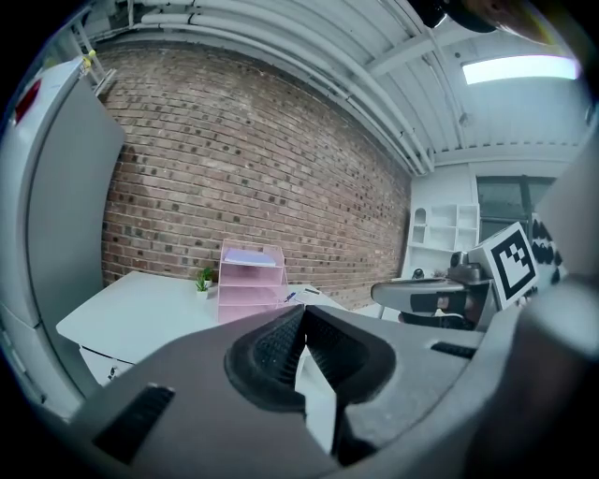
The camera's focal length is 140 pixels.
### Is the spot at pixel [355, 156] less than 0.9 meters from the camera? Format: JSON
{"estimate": false}

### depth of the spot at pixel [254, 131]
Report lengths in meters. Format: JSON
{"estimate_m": 0.773}

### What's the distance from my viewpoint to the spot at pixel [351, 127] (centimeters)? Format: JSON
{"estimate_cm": 121.6}

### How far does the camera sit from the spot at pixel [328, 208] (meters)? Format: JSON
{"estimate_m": 1.146}

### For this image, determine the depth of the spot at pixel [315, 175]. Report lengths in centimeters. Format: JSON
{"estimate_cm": 104.8}

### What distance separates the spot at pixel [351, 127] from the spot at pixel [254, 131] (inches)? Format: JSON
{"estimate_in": 41.3}

